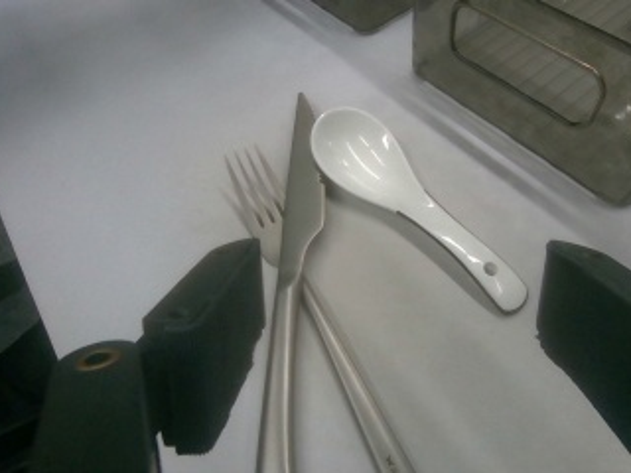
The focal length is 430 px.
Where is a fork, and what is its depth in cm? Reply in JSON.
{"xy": [263, 198], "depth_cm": 22.8}
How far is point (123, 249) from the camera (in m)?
0.22
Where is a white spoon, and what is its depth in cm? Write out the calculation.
Position in the image: (357, 154)
Opposite edges: (321, 116), (513, 308)
Size in the image = √((513 - 321)² + (308 - 116)²) = 272 px
Physical size ≈ 13.3 cm
Depth = focal length × physical size / size in the image = 430 × 13.3 / 272 = 21.0 cm
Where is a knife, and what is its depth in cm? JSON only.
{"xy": [306, 190], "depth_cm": 21.5}
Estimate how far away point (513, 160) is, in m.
0.23
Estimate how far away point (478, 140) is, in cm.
23.8
